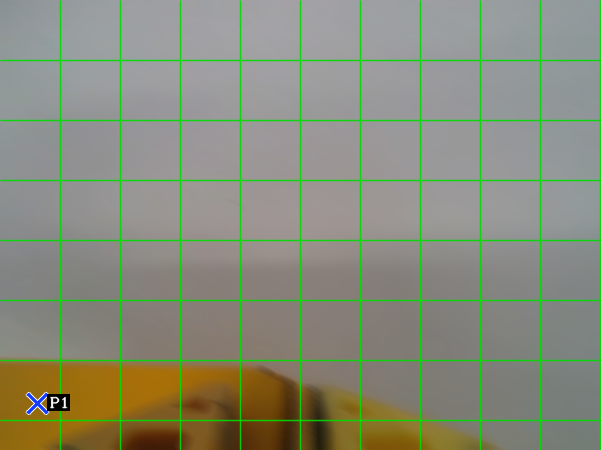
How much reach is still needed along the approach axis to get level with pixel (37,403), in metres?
0.029 m.
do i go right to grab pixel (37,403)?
Nope.
